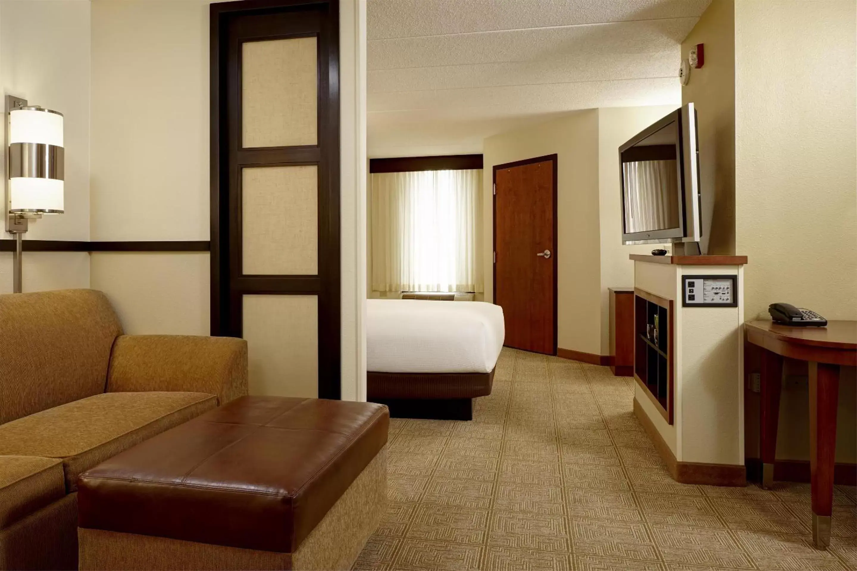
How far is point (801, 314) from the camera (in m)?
2.258
